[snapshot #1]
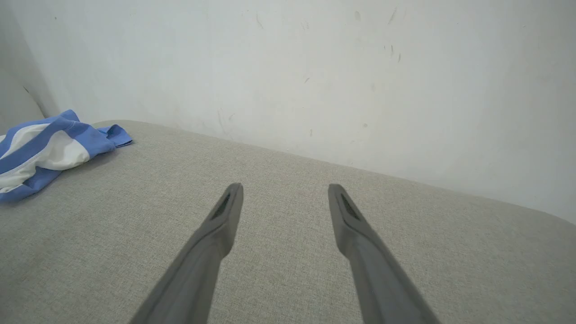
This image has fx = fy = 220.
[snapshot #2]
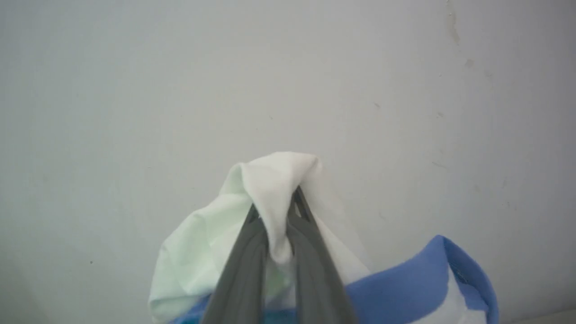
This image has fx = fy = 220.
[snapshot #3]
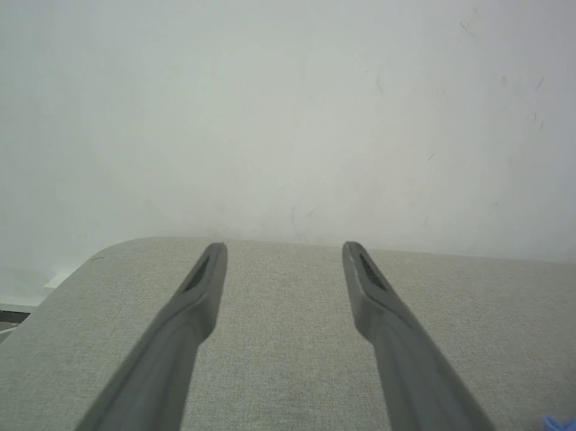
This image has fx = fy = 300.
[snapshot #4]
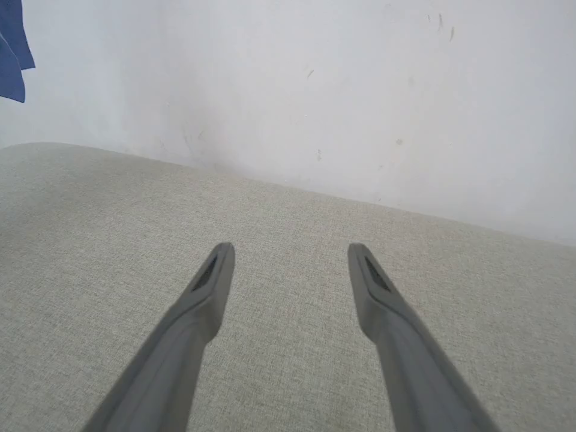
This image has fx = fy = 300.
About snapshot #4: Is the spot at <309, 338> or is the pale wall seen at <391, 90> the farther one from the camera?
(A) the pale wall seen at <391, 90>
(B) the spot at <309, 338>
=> A
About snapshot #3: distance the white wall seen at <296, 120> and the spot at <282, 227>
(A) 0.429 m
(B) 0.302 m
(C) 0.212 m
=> C
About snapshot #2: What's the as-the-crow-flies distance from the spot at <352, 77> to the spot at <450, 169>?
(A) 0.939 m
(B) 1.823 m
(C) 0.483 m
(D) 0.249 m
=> D
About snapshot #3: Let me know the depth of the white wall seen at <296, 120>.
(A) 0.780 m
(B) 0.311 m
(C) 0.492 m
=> C
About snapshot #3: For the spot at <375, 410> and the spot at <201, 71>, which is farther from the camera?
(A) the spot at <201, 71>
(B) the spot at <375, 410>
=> A
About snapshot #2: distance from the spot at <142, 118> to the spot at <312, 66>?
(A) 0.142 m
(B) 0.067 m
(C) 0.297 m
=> C
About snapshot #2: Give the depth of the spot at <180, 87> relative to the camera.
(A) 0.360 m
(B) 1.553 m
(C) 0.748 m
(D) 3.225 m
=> A
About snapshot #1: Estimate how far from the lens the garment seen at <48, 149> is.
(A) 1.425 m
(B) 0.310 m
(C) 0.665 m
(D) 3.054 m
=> B
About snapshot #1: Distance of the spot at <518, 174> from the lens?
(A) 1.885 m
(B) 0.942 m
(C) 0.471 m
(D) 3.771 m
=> C
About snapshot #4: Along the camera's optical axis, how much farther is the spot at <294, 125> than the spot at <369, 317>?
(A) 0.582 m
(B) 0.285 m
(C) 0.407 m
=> C
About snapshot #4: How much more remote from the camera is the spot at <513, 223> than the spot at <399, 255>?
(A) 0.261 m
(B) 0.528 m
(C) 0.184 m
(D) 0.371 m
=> C
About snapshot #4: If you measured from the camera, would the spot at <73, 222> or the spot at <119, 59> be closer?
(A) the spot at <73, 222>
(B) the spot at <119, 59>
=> A
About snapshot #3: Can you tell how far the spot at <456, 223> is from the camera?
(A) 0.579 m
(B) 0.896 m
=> A
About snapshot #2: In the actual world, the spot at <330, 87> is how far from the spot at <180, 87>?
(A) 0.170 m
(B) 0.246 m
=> B
